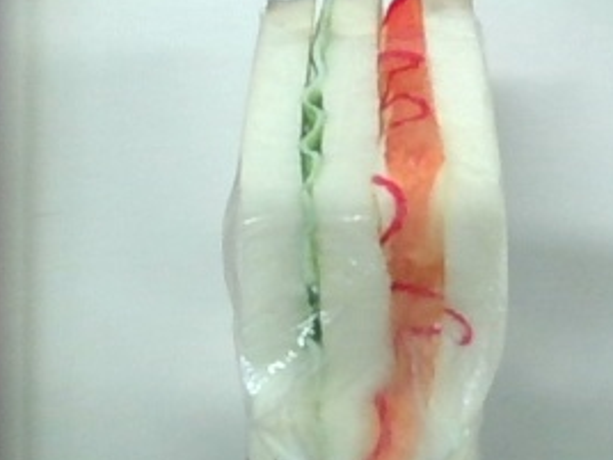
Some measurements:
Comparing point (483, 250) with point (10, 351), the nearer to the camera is point (483, 250).
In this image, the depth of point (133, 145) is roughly 0.31 metres.
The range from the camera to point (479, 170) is 0.14 metres.
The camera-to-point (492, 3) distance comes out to 0.29 metres.
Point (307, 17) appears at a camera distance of 0.17 metres.
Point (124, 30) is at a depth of 0.31 metres.
